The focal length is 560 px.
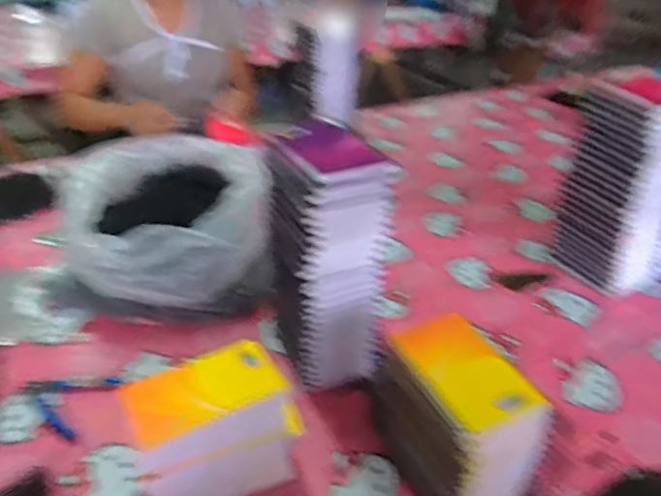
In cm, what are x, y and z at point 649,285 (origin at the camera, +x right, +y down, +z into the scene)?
(52.2, 6.1, 91.1)

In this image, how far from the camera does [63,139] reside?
2190 mm

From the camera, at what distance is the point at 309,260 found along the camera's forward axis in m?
0.57

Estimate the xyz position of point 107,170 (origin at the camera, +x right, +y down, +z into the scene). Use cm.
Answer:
(-35.5, -12.2, 88.5)

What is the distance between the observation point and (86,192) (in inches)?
32.77

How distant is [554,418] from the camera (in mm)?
477

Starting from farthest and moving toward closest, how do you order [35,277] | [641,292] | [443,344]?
[641,292] > [35,277] > [443,344]

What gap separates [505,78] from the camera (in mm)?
2475

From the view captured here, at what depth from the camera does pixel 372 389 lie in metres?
0.65

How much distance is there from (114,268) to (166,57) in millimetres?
813

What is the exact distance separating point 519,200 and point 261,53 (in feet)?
5.75

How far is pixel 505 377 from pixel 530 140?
979mm

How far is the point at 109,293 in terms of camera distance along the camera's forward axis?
2.467 feet

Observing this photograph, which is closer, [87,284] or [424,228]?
[87,284]

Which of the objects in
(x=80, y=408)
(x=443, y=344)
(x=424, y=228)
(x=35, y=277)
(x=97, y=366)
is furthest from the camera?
(x=424, y=228)

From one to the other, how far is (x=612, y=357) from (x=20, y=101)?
7.133ft

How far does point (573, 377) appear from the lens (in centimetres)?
70.9

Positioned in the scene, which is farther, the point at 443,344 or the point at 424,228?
the point at 424,228

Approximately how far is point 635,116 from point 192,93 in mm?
1007

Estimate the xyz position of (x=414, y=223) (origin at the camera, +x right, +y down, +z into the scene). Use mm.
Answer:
(159, -47, 1054)

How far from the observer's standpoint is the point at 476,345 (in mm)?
532

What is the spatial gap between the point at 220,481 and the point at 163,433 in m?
0.10

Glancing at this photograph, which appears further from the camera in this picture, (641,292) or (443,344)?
(641,292)
